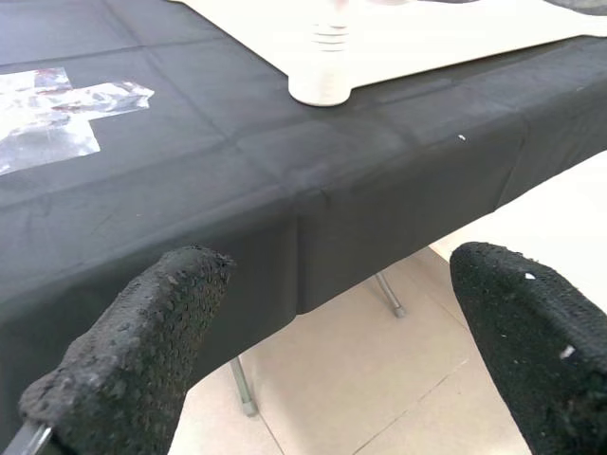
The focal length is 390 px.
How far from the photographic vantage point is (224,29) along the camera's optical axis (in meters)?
0.438

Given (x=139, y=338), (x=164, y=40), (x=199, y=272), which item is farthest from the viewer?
(x=164, y=40)

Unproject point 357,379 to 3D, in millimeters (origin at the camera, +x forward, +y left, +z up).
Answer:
(879, -113, -348)

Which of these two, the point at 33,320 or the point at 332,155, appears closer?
the point at 33,320

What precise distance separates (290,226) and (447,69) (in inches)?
11.14

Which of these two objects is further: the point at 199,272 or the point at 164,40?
the point at 164,40

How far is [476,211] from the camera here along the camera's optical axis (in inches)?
15.39

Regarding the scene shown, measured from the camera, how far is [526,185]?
0.429 m

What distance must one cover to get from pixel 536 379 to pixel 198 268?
7.0cm

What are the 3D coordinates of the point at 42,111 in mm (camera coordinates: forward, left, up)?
(289, 201, 88)

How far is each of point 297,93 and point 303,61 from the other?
32 mm

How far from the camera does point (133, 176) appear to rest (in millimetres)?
242

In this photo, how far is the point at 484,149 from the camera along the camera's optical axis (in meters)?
0.337

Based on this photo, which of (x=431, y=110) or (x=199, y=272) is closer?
(x=199, y=272)

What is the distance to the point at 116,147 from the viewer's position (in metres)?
0.263

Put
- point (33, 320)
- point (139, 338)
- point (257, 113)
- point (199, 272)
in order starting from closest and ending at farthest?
point (139, 338) → point (199, 272) → point (33, 320) → point (257, 113)

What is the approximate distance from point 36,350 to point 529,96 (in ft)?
1.453

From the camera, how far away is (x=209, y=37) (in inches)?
16.74

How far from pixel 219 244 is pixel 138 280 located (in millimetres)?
147

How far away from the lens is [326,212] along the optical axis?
261 millimetres

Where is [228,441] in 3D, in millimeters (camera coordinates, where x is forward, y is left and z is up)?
(773, 160, -430)

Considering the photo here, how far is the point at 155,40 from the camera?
410mm

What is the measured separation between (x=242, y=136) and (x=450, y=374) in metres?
0.845
